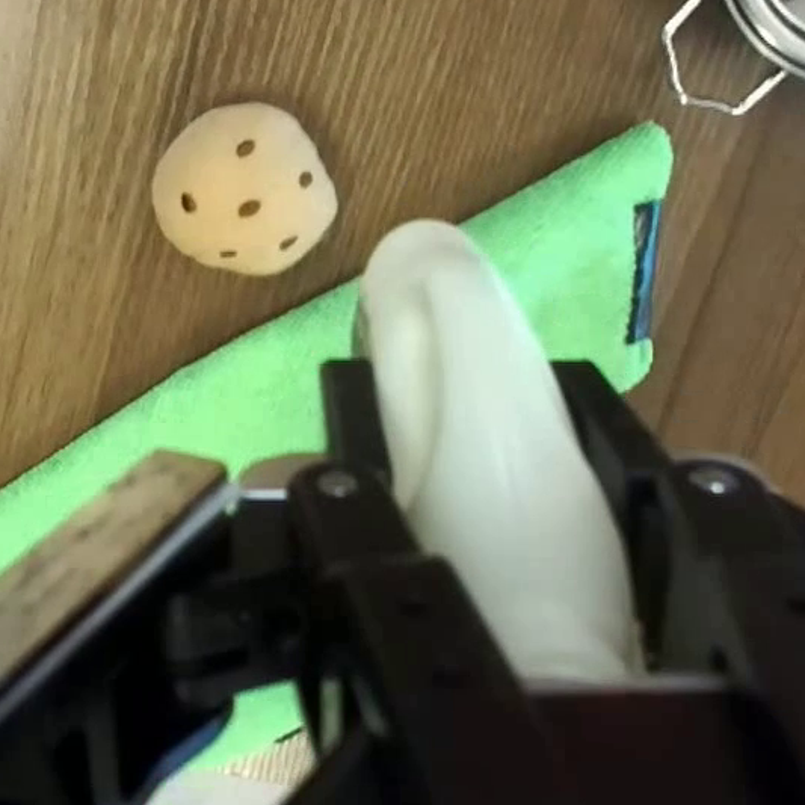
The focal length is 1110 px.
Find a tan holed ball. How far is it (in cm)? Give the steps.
Location: (243, 188)
Edge pixels: (183, 131), (305, 253)
Size in the image = sqrt((305 - 183)**2 + (253 - 131)**2) = 173 px
Physical size ~ 5.0 cm
Distance from the camera = focal length * physical size / size in the image = 1110 * 5.0 / 173 = 32.1 cm
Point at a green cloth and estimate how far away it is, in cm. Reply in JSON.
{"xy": [230, 414], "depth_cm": 36.0}
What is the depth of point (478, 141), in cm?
34.8
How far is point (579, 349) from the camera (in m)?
0.366
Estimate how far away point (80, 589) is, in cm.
10.5
